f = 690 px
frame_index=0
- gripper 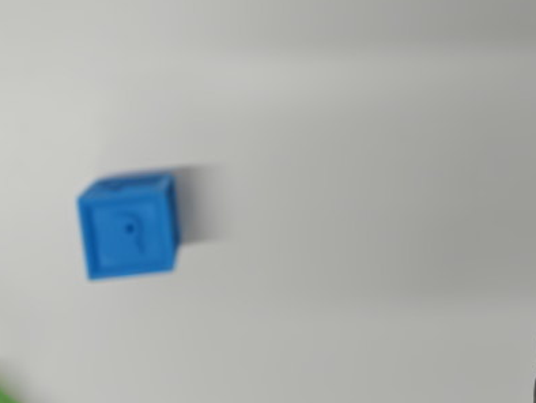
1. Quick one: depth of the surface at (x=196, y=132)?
46.1 centimeters.
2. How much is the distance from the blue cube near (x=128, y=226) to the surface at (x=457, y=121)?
22.9 centimeters.
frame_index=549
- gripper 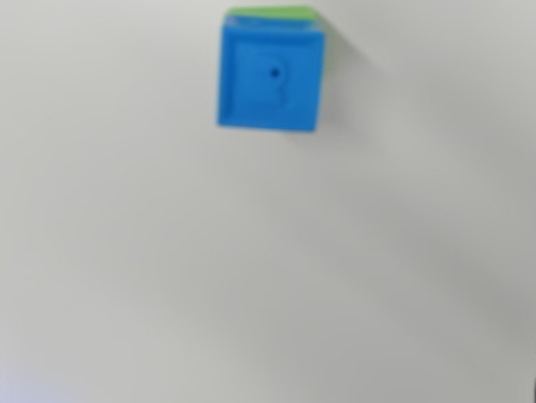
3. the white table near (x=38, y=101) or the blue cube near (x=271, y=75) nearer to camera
The blue cube.
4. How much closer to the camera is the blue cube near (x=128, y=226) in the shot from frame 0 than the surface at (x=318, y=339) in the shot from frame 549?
9.9 centimeters.
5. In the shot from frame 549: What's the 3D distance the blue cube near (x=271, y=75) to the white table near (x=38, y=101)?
19.4 centimeters.
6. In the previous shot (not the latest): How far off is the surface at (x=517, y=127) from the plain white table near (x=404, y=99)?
8.1 centimeters.
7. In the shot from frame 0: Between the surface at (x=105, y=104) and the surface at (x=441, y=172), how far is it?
23.2 centimeters.
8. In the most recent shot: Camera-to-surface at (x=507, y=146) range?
47.3 centimeters.
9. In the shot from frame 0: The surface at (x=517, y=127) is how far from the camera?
46.8 centimeters.
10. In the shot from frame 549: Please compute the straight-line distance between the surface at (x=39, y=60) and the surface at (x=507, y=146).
32.3 centimeters.
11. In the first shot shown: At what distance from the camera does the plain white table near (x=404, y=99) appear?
46.1 centimeters.
